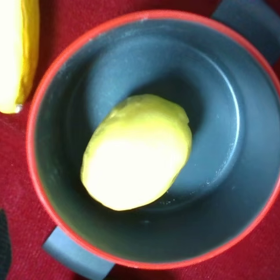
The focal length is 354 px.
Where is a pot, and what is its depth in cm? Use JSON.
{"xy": [260, 175], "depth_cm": 22.6}
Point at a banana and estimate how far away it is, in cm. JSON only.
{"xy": [6, 52], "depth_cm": 23.5}
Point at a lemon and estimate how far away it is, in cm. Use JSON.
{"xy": [136, 152], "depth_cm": 20.6}
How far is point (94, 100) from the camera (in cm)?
26.2
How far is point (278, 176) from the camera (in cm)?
20.7
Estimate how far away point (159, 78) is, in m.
0.261
